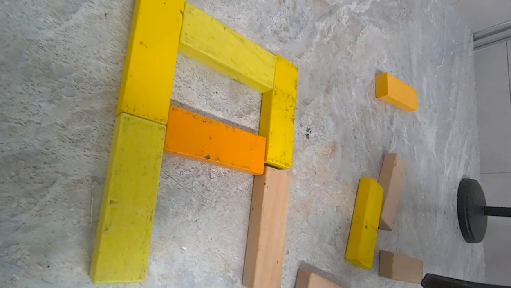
the paler yellow bar at (120, 257) real width: 2.9 centimeters
depth reading for the paler yellow bar at (120, 257): 14.8 centimeters
distance camera to the scuffed orange block at (393, 91): 34.7 centimeters
d(the paler yellow bar at (120, 257), the scuffed orange block at (393, 91)): 36.3 centimeters
